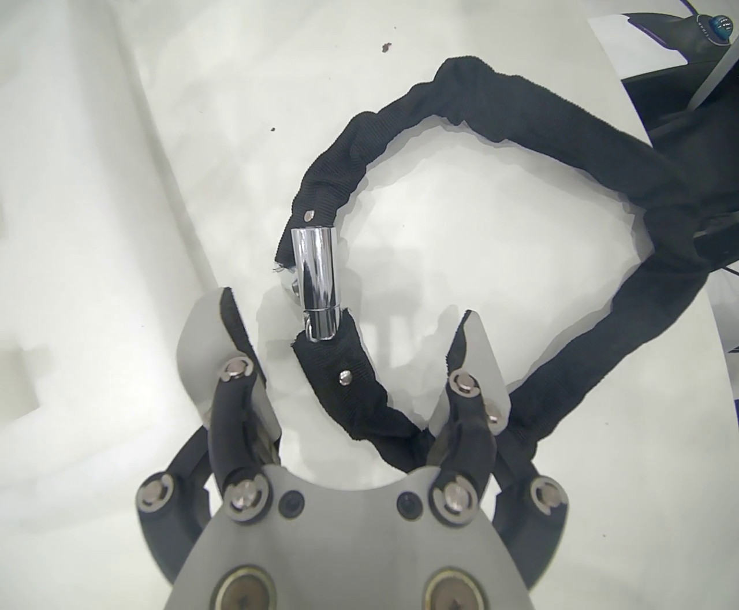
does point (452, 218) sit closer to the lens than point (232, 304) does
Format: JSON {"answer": false}
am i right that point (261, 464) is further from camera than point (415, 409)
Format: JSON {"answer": false}
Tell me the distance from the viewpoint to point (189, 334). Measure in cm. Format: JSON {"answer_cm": 9.0}
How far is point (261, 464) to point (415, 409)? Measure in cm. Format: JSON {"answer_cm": 9.9}
